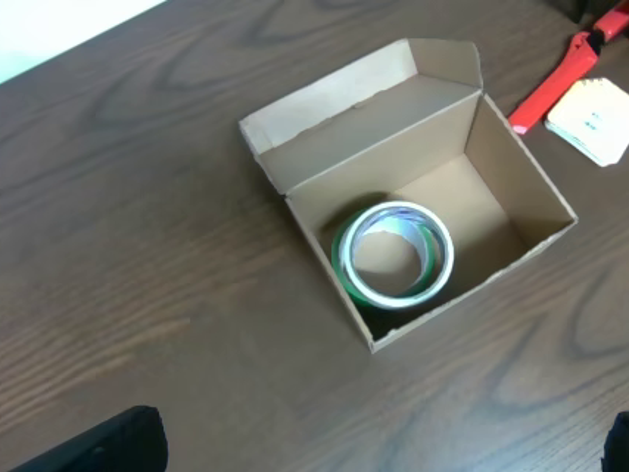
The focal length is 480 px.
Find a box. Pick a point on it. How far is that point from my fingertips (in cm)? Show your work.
Where the fingertips would meet: at (376, 436), depth ≈ 9.5 cm
Box: at (394, 132), depth ≈ 40.4 cm
Forward = object depth - fingertip depth = 40.4 - 9.5 = 30.9 cm
Right of the fingertips ≈ 1.2 cm
Down from the fingertips ≈ -14.7 cm
Distance = sqrt(forward^2 + right^2 + down^2) = sqrt(30.9^2 + 1.2^2 + (-14.7)^2) = 34.2 cm
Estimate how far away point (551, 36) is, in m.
0.540
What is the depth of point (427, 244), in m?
0.423
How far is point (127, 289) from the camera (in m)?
0.467
